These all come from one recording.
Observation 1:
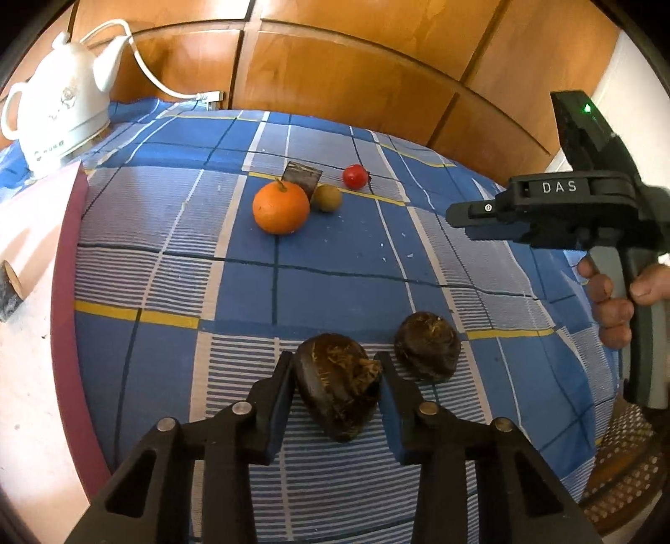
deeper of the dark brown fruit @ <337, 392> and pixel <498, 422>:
dark brown fruit @ <337, 392>
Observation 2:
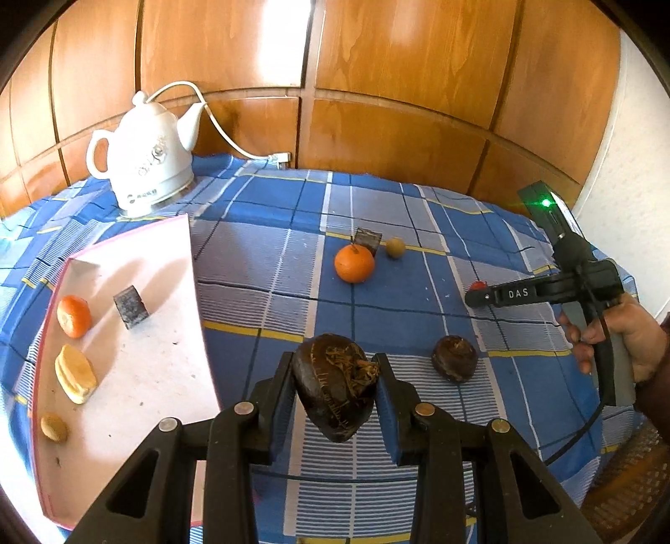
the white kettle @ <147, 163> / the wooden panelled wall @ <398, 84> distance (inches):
17.4
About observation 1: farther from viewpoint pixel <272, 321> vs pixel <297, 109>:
pixel <297, 109>
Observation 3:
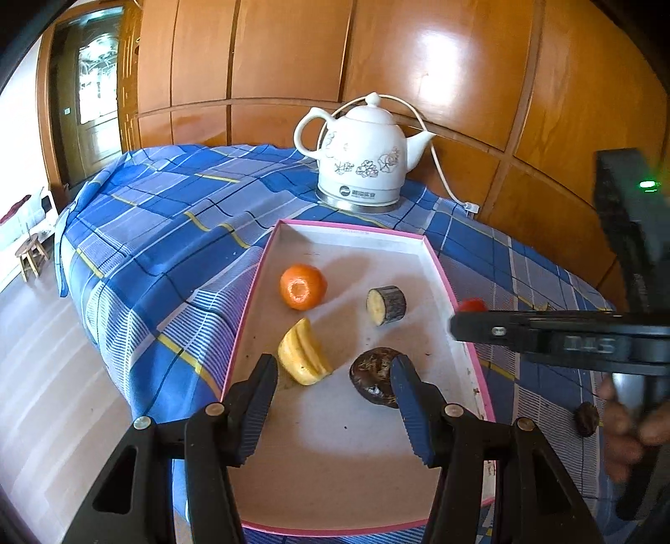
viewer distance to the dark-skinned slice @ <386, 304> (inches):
8.5
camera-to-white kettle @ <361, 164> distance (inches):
13.8
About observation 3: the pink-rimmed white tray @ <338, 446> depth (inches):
6.1
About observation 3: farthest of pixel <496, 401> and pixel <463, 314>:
pixel <496, 401>
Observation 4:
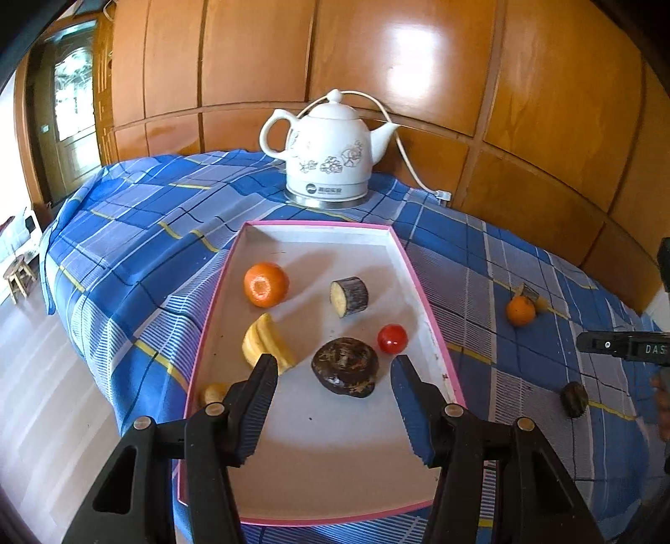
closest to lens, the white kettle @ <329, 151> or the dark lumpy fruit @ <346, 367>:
dark lumpy fruit
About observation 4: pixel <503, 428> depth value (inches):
2.5
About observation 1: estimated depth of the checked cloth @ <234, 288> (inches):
5.6
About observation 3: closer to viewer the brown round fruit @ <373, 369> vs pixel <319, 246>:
brown round fruit @ <373, 369>
